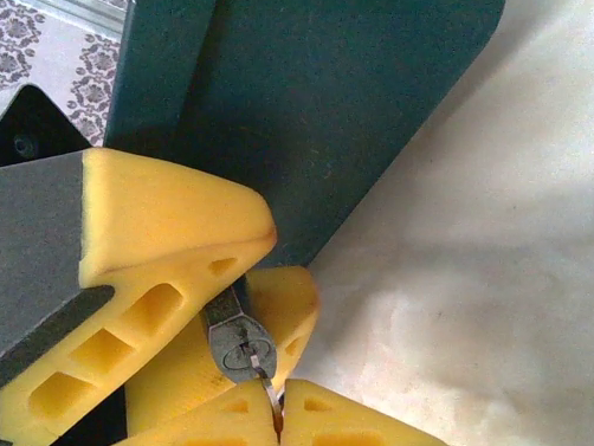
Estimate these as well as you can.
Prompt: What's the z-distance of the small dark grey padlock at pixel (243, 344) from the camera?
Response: Roughly 4.0 inches.

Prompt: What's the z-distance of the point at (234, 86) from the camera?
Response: Roughly 4.1 inches.

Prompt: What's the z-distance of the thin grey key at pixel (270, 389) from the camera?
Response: Roughly 3.4 inches.

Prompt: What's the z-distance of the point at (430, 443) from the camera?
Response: Roughly 2.7 inches.

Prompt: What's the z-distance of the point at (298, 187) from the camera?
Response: Roughly 5.3 inches.

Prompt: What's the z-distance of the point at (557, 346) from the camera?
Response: Roughly 3.7 inches.

